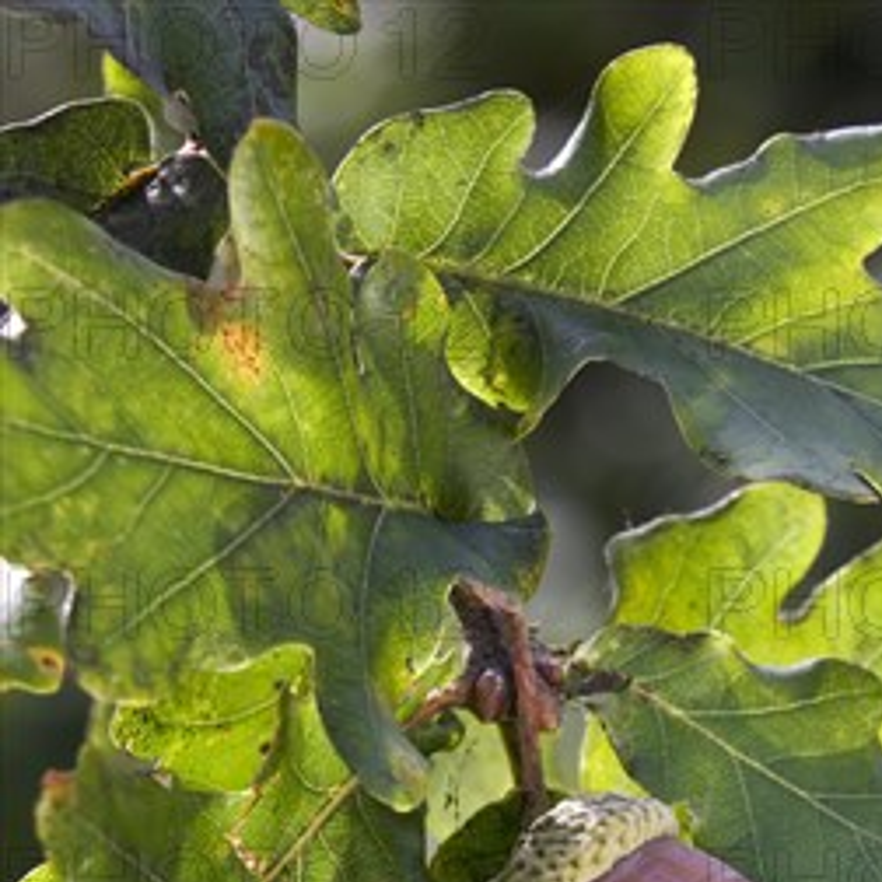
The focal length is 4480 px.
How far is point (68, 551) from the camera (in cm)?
27.9
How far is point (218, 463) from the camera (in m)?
0.290
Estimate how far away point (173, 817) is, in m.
0.293
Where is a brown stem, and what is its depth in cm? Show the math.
Position in the image: (512, 670)
Edges: (477, 582), (540, 813)
Apparent size = sqrt((540 - 477)^2 + (813 - 582)^2) = 239 px
Physical size ≈ 1.7 cm
Depth = focal length * physical size / apparent size = 4480 * 1.7 / 239 = 31.9 cm
